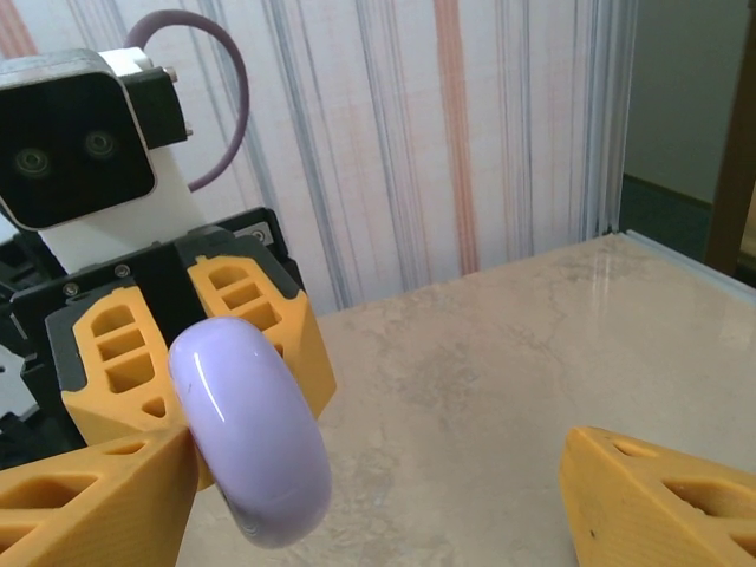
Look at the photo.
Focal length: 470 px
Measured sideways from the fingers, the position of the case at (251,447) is 22 mm left.
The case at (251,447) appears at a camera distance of 81 mm.
